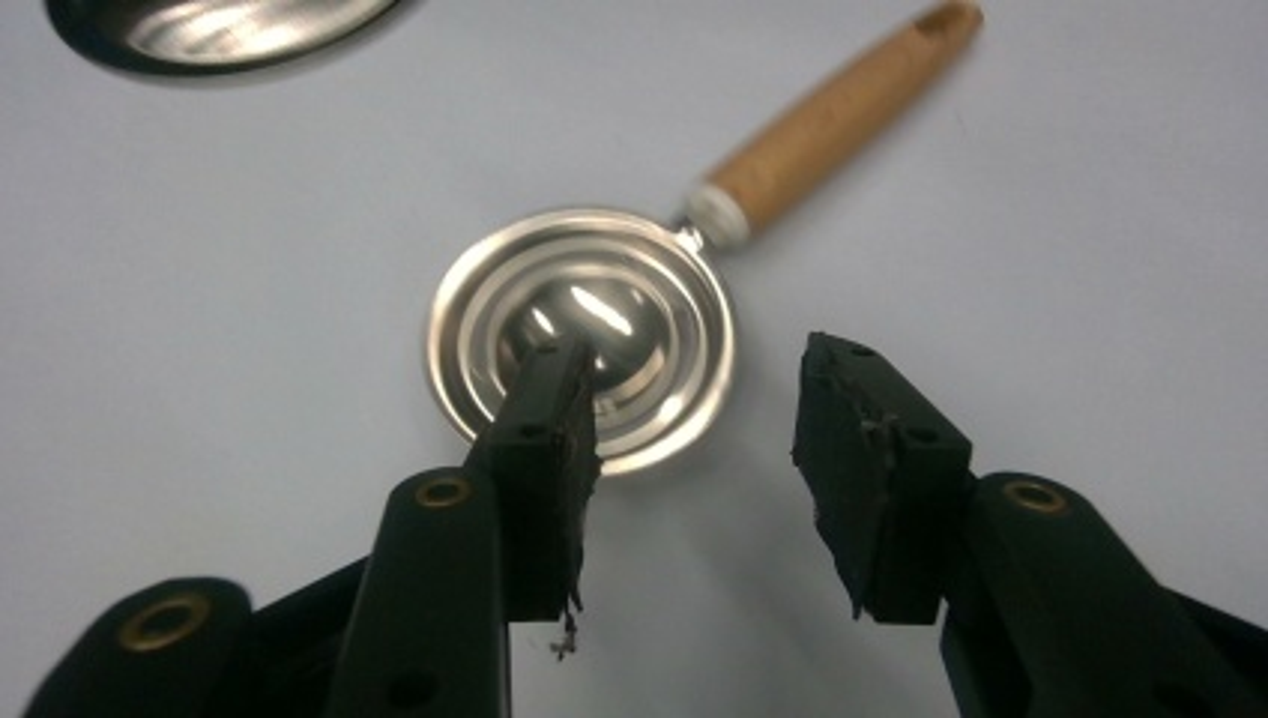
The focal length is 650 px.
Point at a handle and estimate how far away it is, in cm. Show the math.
Location: (767, 175)
Opposite edges: (815, 91), (860, 147)
Apparent span = sqrt((860 - 815)**2 + (147 - 91)**2) = 72 px
Actual span ~ 2.0 cm
Depth = focal length * actual span / apparent span = 650 * 2.0 / 72 = 18.1 cm
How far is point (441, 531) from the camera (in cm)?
6.5
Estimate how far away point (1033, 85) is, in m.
0.20
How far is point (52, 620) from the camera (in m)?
0.14
